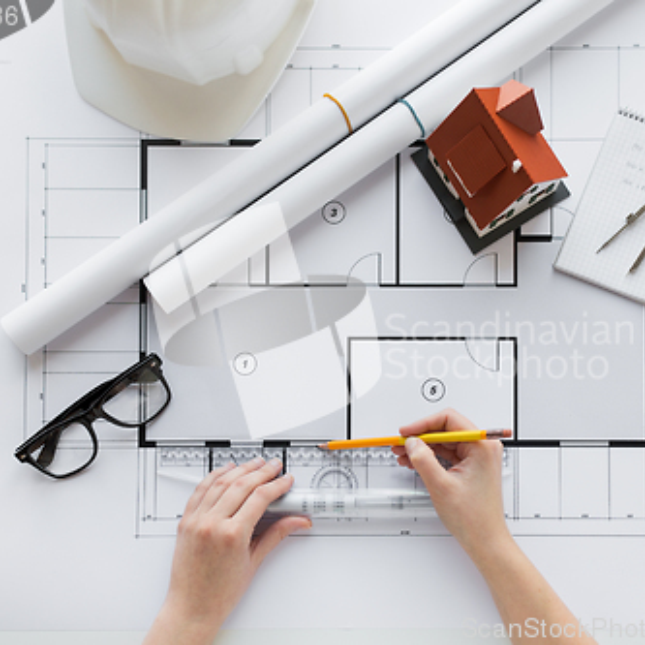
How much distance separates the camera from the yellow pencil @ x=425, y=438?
About 0.737 m
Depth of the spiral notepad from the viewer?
About 0.782 m
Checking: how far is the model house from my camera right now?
About 0.691 m
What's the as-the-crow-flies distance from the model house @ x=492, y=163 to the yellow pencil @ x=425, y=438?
About 0.262 m
